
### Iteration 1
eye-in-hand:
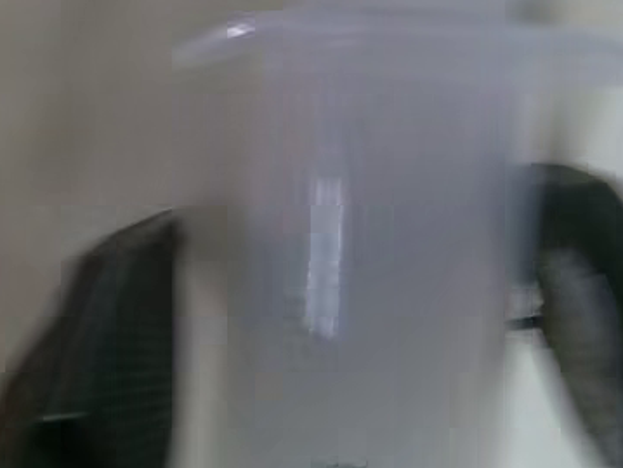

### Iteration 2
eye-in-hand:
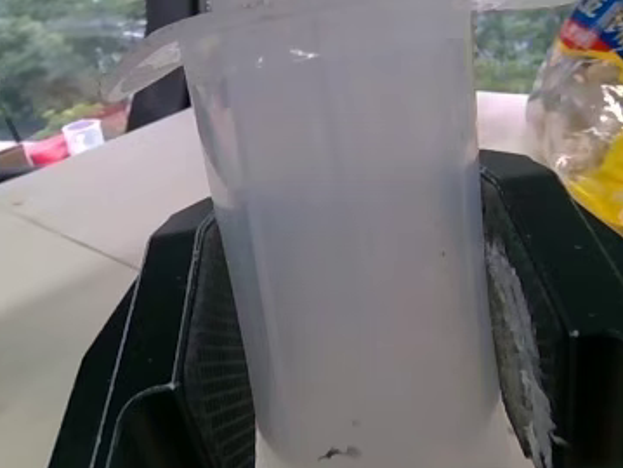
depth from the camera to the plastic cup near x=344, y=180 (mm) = 76
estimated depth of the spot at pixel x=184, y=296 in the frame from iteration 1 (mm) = 95
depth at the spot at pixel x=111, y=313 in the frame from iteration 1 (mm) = 73
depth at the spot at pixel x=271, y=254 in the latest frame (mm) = 81
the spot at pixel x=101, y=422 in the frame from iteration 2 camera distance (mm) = 62
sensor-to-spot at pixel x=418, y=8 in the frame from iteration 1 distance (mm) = 85
